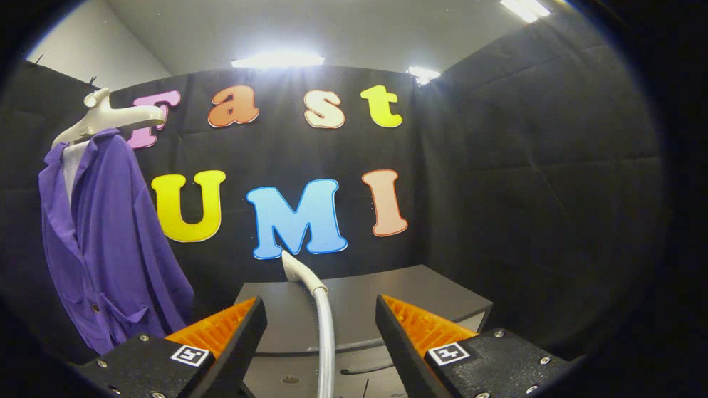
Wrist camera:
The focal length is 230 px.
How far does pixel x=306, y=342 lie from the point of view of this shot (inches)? ~11.9 inches
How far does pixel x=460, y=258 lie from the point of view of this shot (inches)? ~33.5 inches
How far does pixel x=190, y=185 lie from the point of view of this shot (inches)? ~29.6 inches
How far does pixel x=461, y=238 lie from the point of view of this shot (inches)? ~33.8 inches
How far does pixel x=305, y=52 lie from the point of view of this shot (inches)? ~102.5 inches
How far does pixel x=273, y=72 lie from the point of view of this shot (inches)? ~37.0 inches
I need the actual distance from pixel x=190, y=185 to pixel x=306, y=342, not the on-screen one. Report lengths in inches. ~31.3 inches
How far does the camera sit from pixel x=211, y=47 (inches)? ~79.3 inches
